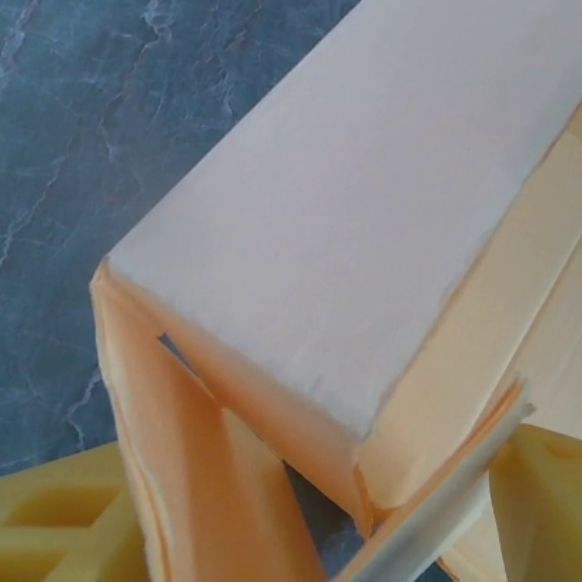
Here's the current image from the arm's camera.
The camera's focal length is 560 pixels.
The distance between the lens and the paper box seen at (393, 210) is 0.065 m.
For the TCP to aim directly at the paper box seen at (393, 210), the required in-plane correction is 0.005 m to the right and 0.047 m up.
